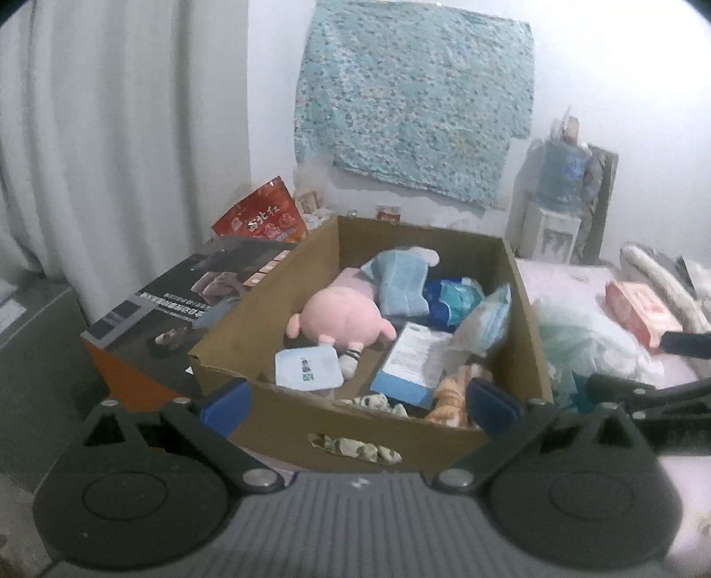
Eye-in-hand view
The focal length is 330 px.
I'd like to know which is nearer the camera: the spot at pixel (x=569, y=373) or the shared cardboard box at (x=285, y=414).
the shared cardboard box at (x=285, y=414)

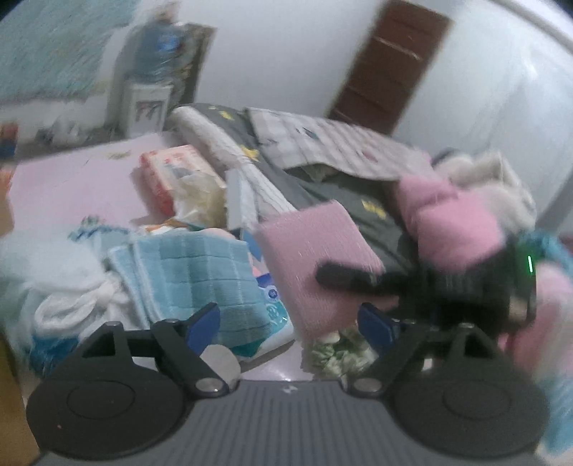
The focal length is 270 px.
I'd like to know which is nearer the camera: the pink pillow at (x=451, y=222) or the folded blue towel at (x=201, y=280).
the folded blue towel

